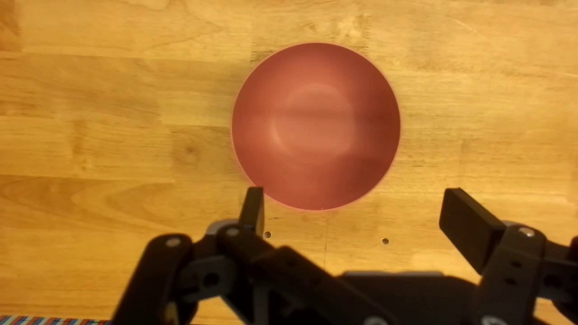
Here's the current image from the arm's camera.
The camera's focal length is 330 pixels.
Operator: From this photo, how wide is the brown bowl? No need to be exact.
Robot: The brown bowl is roughly 17 cm across.
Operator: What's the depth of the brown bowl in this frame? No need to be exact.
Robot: The camera is separated from the brown bowl by 40 cm.
